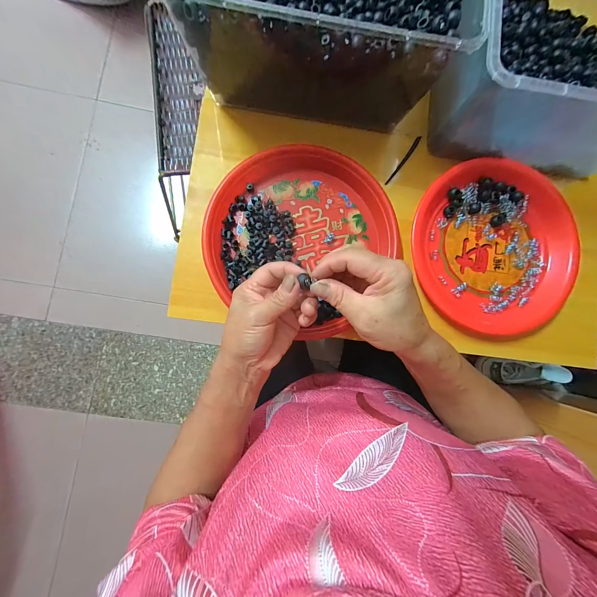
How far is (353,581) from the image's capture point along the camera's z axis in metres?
0.149

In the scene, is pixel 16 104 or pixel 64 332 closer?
pixel 64 332

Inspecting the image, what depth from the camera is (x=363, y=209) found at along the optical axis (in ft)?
1.190

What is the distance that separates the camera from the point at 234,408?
27.3 centimetres

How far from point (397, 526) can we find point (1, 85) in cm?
162.0

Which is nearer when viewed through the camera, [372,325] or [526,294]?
[372,325]

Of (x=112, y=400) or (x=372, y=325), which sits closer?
(x=372, y=325)

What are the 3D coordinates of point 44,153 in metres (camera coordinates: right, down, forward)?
(-1.066, -0.608, 1.127)

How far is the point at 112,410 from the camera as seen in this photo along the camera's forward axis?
2.648ft

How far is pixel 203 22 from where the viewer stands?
248 millimetres

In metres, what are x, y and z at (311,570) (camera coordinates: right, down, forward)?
(0.008, 0.160, 0.157)

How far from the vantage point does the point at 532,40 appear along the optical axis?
1.170ft

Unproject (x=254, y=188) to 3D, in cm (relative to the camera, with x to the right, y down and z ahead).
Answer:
(-5.8, -14.5, 35.2)

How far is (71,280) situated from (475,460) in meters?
1.068

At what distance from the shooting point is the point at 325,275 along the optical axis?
0.756 ft

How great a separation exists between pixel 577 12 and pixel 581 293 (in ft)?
1.426

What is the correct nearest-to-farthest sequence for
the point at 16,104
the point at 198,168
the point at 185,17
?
the point at 185,17 < the point at 198,168 < the point at 16,104

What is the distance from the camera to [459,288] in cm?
36.5

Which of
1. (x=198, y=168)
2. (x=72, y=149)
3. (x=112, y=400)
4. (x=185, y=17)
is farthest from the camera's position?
(x=72, y=149)

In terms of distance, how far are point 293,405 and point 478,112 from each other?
15.10 inches

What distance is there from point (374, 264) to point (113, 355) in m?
0.895

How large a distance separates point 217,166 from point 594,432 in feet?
2.726

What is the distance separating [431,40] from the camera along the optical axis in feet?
0.751
